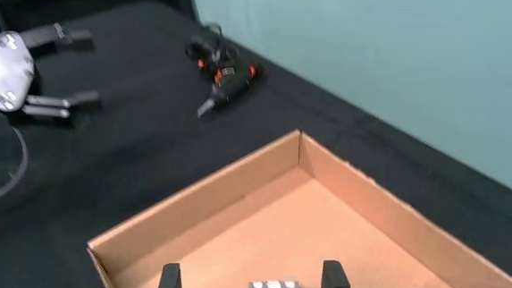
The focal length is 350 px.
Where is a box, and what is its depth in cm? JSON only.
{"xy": [290, 207], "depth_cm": 30.8}
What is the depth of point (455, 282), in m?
0.240
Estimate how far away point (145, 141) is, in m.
0.395
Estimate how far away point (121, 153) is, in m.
0.382
